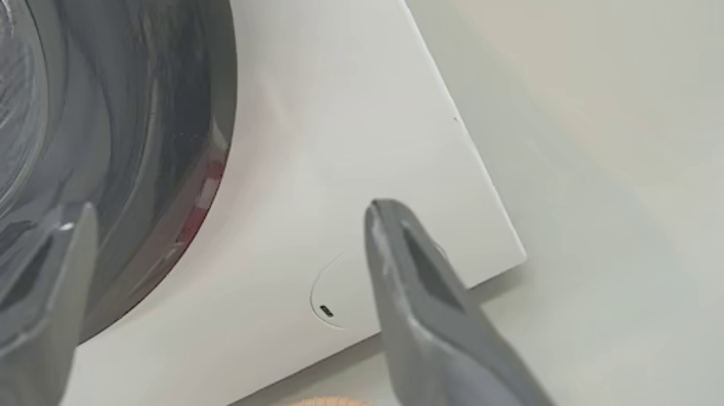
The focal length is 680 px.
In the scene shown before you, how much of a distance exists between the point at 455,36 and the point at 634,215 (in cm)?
36.3

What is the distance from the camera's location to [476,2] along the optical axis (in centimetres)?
91.3

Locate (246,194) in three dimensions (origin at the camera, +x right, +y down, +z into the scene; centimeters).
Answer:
(-7.7, -0.6, 45.0)

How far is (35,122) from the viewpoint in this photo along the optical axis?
0.38 meters

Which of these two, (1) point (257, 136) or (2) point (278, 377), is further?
(2) point (278, 377)

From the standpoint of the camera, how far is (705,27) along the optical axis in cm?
72.1

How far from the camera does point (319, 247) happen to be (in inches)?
19.77

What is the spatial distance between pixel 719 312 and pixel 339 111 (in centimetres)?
31.9

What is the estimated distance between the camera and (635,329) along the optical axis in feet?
1.81

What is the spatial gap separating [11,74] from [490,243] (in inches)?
14.63

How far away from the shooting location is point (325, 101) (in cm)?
42.5

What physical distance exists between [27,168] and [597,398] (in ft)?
1.41

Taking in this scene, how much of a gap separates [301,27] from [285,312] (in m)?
0.24

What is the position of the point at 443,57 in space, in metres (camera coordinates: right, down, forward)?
(0.097, -0.180, 0.871)

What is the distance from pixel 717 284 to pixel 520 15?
1.402ft

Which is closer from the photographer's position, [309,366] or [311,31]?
[311,31]

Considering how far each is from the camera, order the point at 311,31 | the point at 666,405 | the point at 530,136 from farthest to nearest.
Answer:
1. the point at 530,136
2. the point at 666,405
3. the point at 311,31

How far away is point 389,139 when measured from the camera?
460 mm

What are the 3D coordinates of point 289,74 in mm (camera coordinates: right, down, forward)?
(-43, -76, 403)

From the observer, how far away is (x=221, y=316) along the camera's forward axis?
0.52 metres

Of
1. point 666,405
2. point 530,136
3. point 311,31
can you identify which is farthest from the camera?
point 530,136

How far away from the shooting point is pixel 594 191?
0.65 meters
